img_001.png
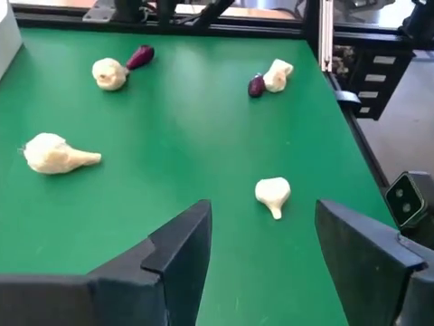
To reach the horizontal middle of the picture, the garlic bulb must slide right.
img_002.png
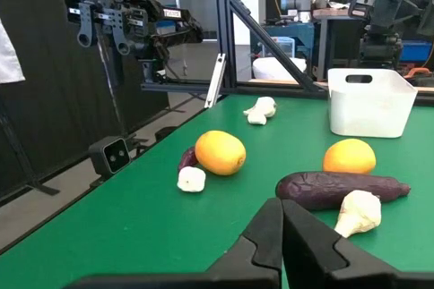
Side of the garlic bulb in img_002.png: right.
